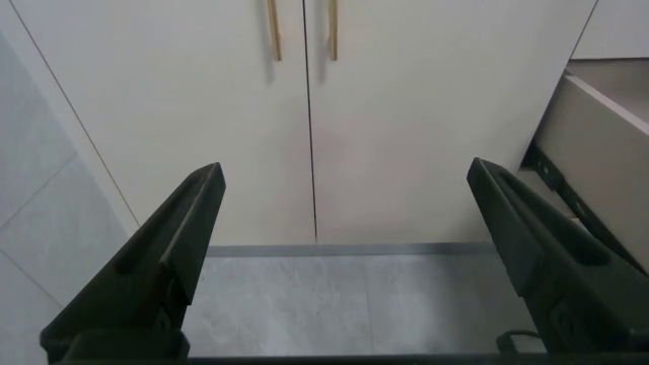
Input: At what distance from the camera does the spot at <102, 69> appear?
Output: 0.488 meters
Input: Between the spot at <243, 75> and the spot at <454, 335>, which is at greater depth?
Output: the spot at <454, 335>
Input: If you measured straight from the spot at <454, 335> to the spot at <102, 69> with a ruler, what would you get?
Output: 0.825 meters
